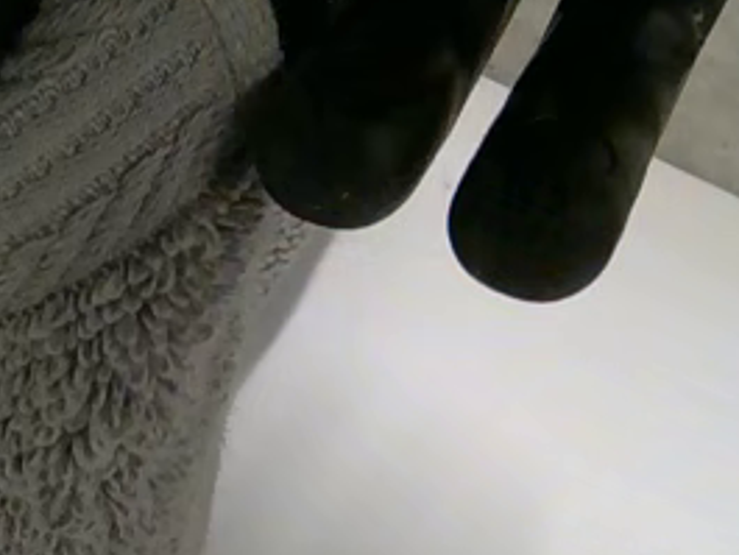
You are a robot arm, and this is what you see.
Given 25 centimeters, is the point at x=467, y=520 nearer the camera than that?
[A] No
[B] Yes
Answer: [A]
From where this photo was taken, how far away is the point at x=623, y=416?
[A] 18.6 centimeters
[B] 39.5 centimeters
Answer: [B]
Now find how far the point at x=419, y=361 is from the point at x=380, y=514.
[A] 8.4 centimeters
[B] 30.7 centimeters
[C] 4.4 centimeters
[D] 16.1 centimeters
Answer: [A]
Now find how far the point at x=338, y=369 is from the point at x=428, y=506.
[A] 18.5 centimeters
[B] 8.6 centimeters
[C] 12.6 centimeters
[D] 5.8 centimeters
Answer: [D]
Estimate the camera's range to the point at x=380, y=514.
[A] 16.8 centimeters
[B] 30.2 centimeters
Answer: [B]
